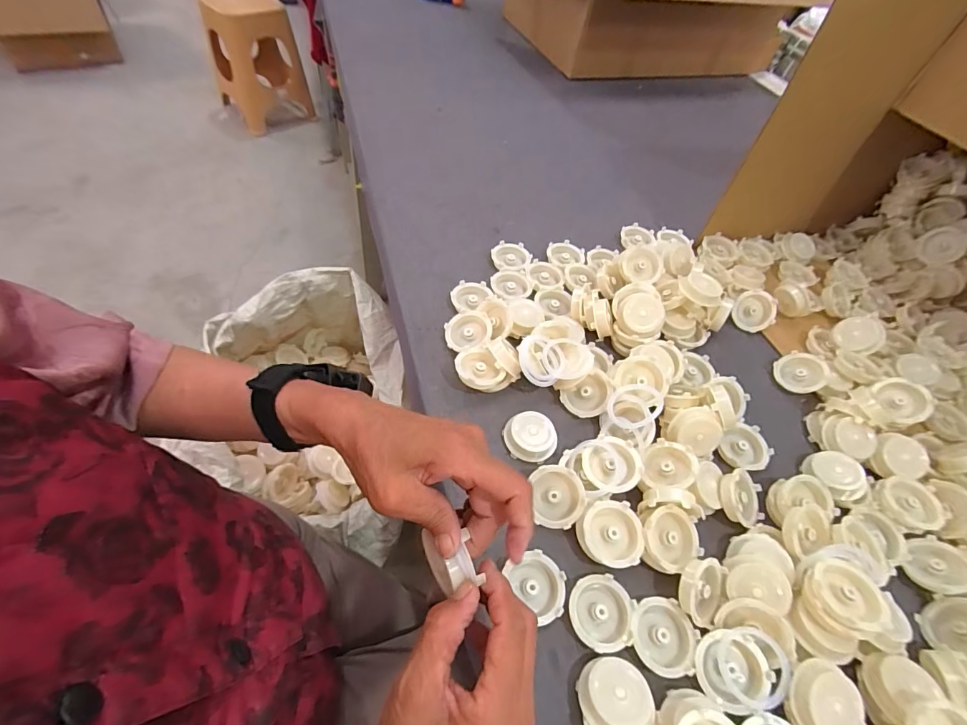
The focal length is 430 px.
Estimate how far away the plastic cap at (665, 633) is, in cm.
38.5
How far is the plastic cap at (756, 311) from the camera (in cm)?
63.1
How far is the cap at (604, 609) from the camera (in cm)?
38.5
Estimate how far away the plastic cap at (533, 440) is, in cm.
47.3
